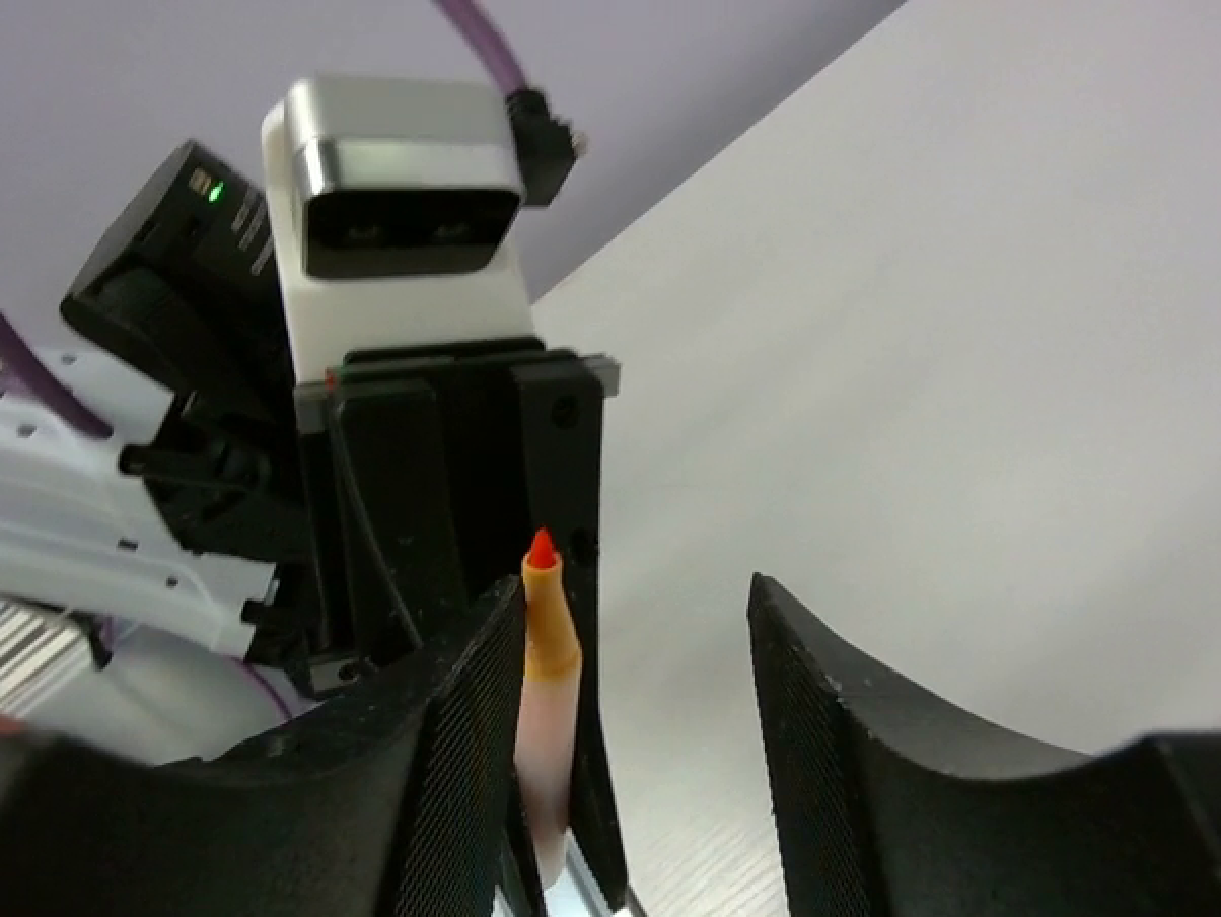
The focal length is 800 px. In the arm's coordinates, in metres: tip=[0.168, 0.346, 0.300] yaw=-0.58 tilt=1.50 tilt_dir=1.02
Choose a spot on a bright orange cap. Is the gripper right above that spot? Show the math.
Bright orange cap: at (542, 556)
Going straight down, the gripper lands at: (881, 873)
Gap right in the image: about -0.015 m
Gap up in the image: about 0.008 m
Image right, in the arm's axes = (cos(yaw), sin(yaw)) = (cos(-0.58), sin(-0.58)) = (0.836, -0.548)
Image up, in the arm's axes = (-sin(yaw), cos(yaw)) = (0.548, 0.836)
Move = gap right * image right + gap up * image up = -0.015 * (0.836, -0.548) + 0.008 * (0.548, 0.836) = (-0.008, 0.015) m
Target = tip + move = (0.168, 0.346) + (-0.008, 0.015) = (0.160, 0.361) m
Distance to move = sqrt((-0.008)^2 + 0.015^2) = 0.017 m
Lined up (within 0.02 m)? 0.017 < 0.02, so yes
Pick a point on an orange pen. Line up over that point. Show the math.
Orange pen: at (552, 670)
Going straight down, the gripper lands at: (881, 873)
Gap right in the image: about -0.020 m
Gap up in the image: about -0.007 m (as if seen from straight overhead; perspective puts the point's pixel above the landing spot)
Image right, in the arm's axes = (cos(yaw), sin(yaw)) = (cos(-0.58), sin(-0.58)) = (0.836, -0.548)
Image up, in the arm's axes = (-sin(yaw), cos(yaw)) = (0.548, 0.836)
Move = gap right * image right + gap up * image up = -0.020 * (0.836, -0.548) + (-0.007) * (0.548, 0.836) = (-0.021, 0.005) m
Target = tip + move = (0.168, 0.346) + (-0.021, 0.005) = (0.147, 0.351) m
Distance to move = sqrt((-0.021)^2 + 0.005^2) = 0.022 m
Lined up before the move (within 0.02 m)? 0.022 >= 0.02, so no
